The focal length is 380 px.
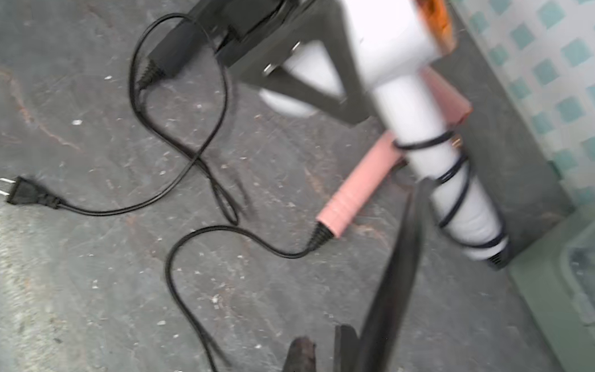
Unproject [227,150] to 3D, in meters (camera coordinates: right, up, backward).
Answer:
(-0.082, 0.042, -0.458)

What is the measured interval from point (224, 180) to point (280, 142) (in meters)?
0.080

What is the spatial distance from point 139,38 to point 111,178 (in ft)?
0.543

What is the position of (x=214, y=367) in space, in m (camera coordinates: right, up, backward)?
(-0.083, -0.168, -0.407)

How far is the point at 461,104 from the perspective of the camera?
1.468 feet

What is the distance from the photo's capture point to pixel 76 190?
1.371ft

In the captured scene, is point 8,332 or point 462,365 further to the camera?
point 462,365

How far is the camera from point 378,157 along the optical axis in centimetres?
45.3

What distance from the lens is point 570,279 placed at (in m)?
0.382

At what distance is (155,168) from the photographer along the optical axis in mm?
438

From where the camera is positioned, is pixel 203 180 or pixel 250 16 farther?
pixel 203 180

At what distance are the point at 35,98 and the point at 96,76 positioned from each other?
0.214 feet

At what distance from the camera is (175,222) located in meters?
0.430

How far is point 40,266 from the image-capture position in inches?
15.67

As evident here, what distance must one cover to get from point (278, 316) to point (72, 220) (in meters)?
0.234

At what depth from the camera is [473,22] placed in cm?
59.9

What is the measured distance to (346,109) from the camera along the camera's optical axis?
21.9cm

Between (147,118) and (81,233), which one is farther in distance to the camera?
(147,118)

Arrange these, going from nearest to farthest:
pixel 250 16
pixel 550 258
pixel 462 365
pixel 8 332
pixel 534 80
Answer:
pixel 250 16
pixel 8 332
pixel 550 258
pixel 462 365
pixel 534 80

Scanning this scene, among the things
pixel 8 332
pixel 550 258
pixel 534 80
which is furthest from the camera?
pixel 534 80

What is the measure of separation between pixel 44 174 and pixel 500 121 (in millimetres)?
581

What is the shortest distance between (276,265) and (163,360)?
140mm

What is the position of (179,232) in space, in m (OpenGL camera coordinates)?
(-0.128, -0.044, -0.429)
